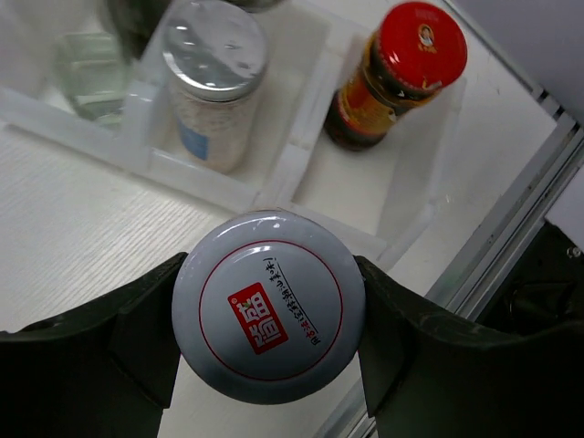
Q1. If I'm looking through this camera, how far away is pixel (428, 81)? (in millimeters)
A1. approx. 234 millimetres

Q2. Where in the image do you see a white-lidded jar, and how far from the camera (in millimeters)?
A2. (269, 306), 105 millimetres

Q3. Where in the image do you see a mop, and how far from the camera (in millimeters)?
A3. I don't see a mop.

